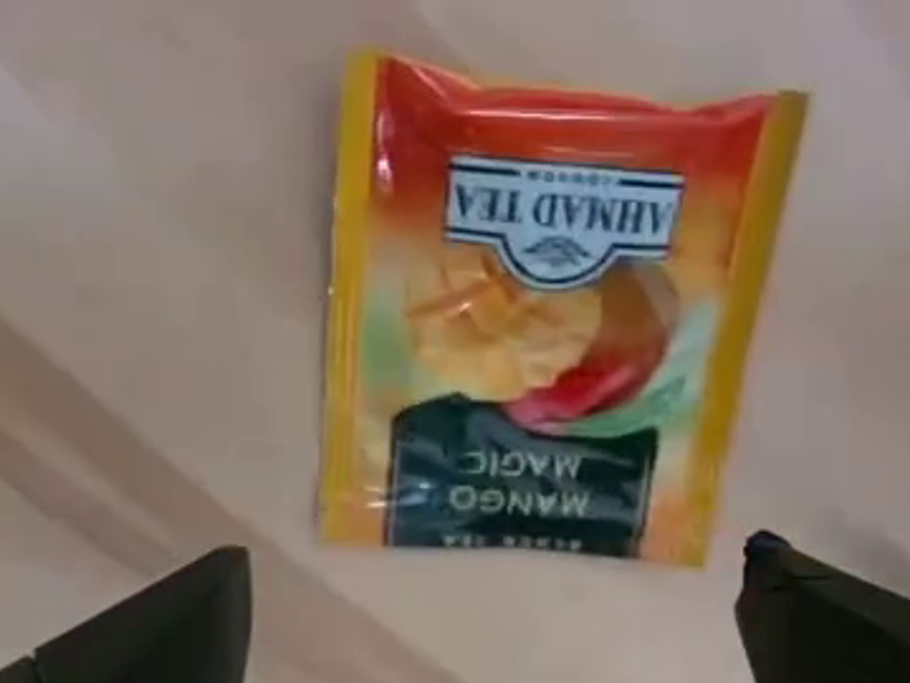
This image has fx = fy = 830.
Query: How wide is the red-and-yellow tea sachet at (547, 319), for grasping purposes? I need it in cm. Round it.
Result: ~6 cm
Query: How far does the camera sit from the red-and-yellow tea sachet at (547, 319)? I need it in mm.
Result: ~123 mm
